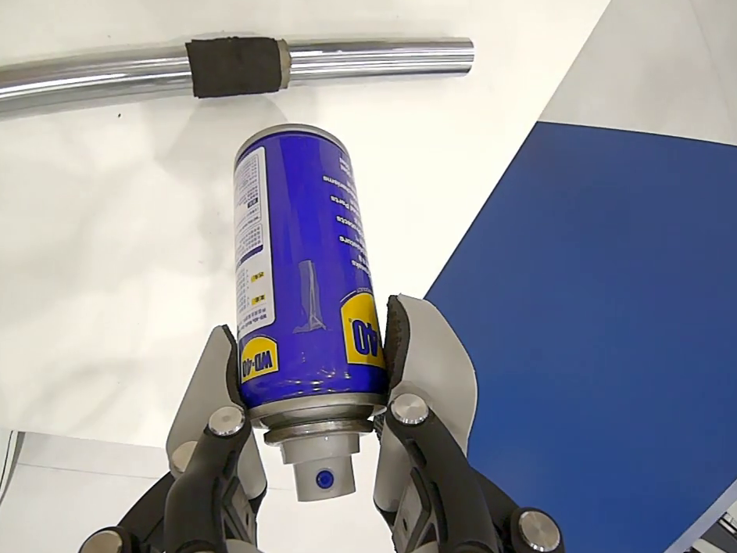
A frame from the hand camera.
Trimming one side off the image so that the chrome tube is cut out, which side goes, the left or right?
Left
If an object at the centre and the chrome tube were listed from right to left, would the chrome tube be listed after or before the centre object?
After
